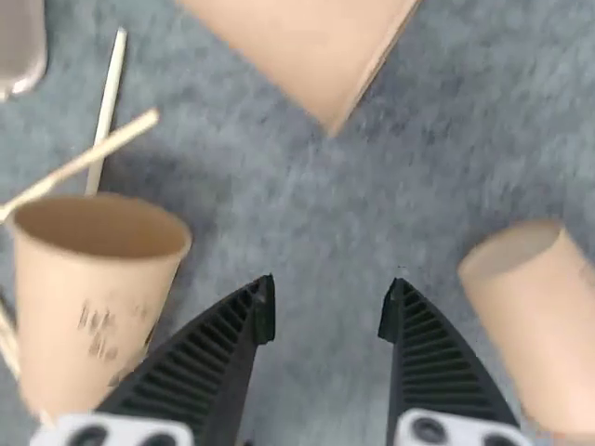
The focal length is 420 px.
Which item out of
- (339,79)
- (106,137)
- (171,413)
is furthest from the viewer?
(106,137)

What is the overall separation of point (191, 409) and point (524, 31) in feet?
0.75

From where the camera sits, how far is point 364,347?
246 mm

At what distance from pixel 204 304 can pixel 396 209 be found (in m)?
0.12

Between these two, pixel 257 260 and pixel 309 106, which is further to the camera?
pixel 257 260

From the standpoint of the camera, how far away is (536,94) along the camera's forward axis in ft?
0.72

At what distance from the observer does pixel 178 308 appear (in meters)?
0.24

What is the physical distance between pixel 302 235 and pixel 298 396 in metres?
0.10

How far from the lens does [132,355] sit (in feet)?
0.63

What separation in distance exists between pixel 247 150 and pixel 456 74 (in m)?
0.11

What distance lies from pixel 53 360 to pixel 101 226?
0.06 meters

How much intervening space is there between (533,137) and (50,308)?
0.794 feet

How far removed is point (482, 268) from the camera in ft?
0.69

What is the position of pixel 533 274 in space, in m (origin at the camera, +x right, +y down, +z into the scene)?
(0.105, 0.025, 0.187)

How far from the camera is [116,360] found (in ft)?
0.61

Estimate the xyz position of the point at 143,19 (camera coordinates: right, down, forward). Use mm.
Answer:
(-73, -97, 207)

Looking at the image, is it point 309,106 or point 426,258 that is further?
point 426,258

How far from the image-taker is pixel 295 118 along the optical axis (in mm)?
219

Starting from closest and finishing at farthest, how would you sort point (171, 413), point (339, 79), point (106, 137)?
point (171, 413) < point (339, 79) < point (106, 137)

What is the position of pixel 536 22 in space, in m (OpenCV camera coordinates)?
(0.121, -0.098, 0.211)

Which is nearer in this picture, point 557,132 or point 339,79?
point 339,79

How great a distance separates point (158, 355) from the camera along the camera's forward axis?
0.09 m

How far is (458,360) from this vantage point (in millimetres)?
94
